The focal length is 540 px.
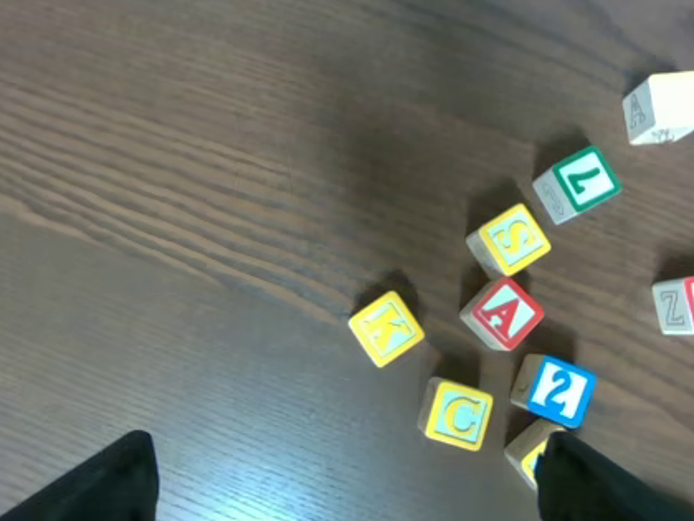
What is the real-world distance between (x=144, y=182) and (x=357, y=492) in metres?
0.219

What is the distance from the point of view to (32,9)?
33.6 centimetres

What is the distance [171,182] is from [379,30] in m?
0.159

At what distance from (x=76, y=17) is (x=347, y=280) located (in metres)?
0.236

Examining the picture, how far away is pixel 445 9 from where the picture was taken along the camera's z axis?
33.9 cm

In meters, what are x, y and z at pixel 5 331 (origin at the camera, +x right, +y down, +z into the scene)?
(-0.198, 0.041, 0.307)

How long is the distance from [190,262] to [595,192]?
0.757 ft

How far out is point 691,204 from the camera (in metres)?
0.324

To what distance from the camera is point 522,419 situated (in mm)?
305

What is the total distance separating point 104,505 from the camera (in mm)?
78

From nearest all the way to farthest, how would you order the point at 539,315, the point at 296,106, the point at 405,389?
the point at 539,315 → the point at 405,389 → the point at 296,106

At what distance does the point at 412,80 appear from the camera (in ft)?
1.089

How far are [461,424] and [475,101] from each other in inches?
7.50

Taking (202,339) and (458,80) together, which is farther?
(458,80)

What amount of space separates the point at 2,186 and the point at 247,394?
19.3 centimetres

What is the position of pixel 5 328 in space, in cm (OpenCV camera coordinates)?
(-19.9, 3.9, 30.8)

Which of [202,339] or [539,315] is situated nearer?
[539,315]

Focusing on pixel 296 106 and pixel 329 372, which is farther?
pixel 296 106

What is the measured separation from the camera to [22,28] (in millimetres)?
334

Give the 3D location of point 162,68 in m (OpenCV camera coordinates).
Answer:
(-0.113, -0.118, 0.331)

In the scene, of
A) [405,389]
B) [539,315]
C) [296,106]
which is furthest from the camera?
[296,106]

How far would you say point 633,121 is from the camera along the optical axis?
321mm

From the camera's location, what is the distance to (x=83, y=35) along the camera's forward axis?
0.334 m
